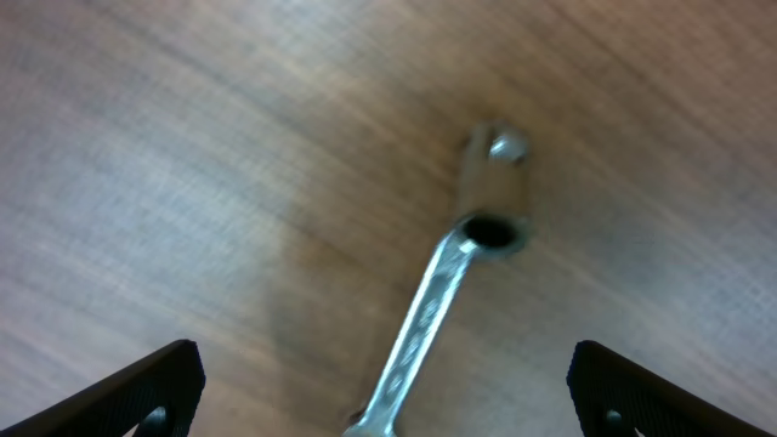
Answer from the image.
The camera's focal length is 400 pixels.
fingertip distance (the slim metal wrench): 0.040 m
